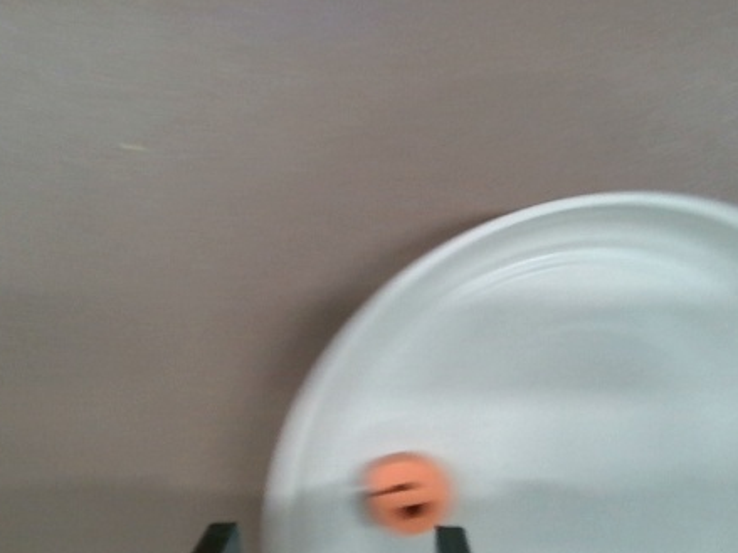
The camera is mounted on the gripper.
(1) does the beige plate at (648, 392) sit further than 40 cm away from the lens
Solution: No.
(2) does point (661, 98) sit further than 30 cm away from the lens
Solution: No.
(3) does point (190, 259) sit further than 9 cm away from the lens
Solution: Yes.
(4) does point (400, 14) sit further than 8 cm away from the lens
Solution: Yes.
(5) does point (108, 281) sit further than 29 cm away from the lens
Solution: No.
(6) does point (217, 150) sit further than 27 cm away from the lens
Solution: No.
